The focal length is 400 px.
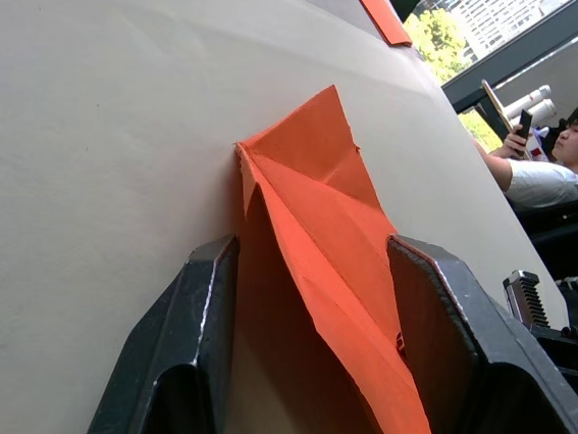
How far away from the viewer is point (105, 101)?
0.366 feet

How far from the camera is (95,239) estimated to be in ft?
0.298

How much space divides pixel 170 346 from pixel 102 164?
0.060 meters

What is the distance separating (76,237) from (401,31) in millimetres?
476

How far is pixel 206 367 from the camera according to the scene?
2.41 inches

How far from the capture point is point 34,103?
0.311 feet

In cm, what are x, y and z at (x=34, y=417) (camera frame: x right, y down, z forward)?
(-4.5, 3.5, 6.9)

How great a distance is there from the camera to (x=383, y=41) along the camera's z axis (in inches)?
17.05

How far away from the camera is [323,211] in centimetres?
15.9

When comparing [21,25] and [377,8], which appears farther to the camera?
[377,8]

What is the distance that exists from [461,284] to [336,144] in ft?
0.397

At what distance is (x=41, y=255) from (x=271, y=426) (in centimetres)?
6.6

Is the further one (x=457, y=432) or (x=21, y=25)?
(x=21, y=25)

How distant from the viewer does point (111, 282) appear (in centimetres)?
8.9

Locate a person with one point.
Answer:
(558, 158)

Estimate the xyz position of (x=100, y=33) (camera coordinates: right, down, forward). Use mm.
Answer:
(-58, -56, 122)

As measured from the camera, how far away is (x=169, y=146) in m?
0.121
